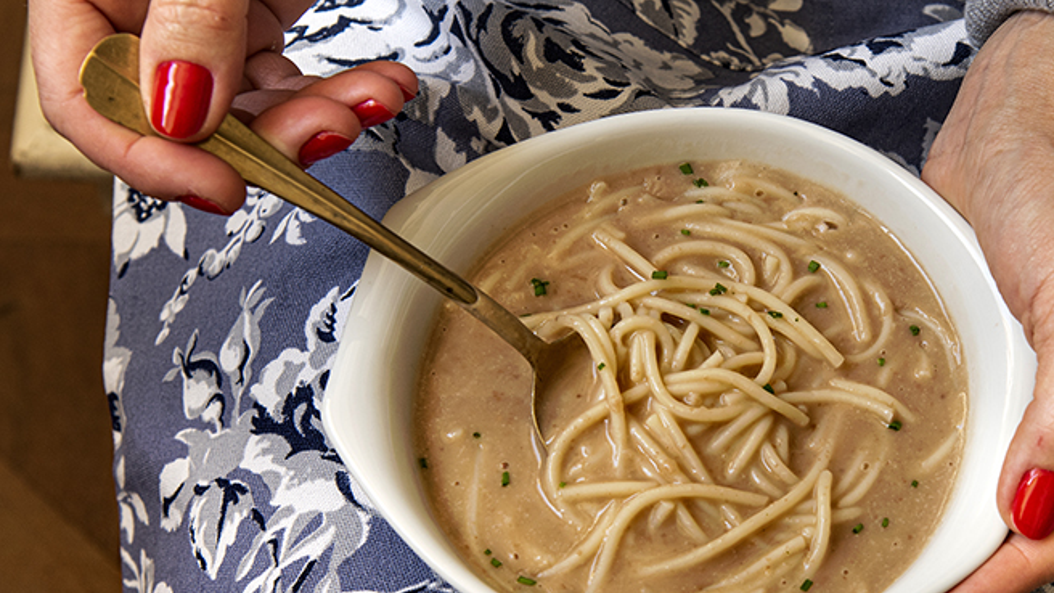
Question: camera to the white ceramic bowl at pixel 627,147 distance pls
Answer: 38.1 cm

